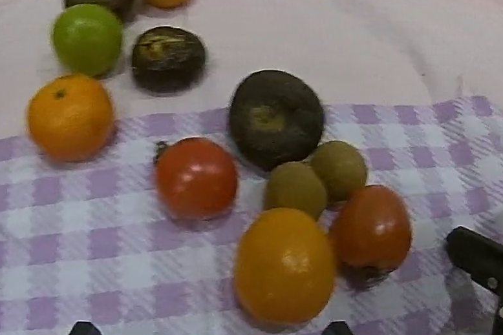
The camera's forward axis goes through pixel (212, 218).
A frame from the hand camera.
position of the green lime wrt camera, x right, y forward, z up, units centimeters?
(-5.7, 16.3, 8.5)
